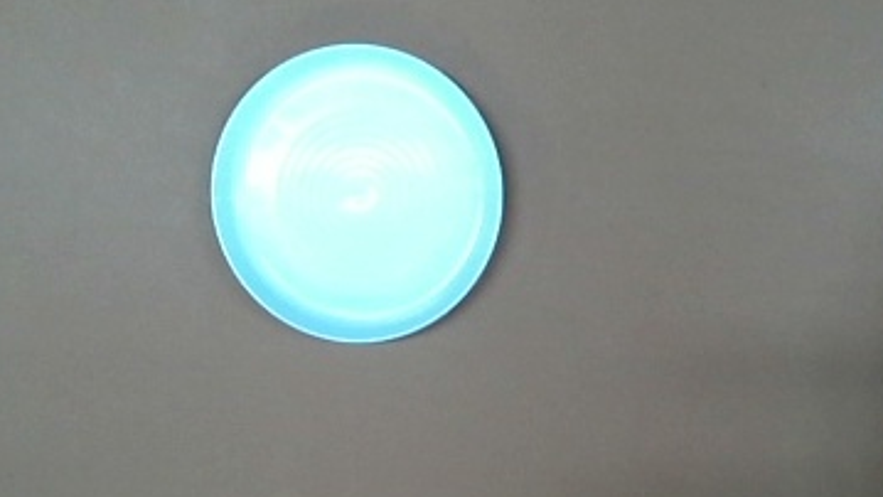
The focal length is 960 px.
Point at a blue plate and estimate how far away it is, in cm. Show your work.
Position in the image: (357, 175)
Edge pixels: (357, 45), (357, 340)
Size in the image = 340 − 45 = 295 px
Actual size ≈ 18.4 cm
Distance = focal length × actual size ÷ size in the image = 960 × 18.4 ÷ 295 = 59.9 cm
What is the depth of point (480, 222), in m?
0.602
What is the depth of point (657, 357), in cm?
62.4
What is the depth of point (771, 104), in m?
0.596
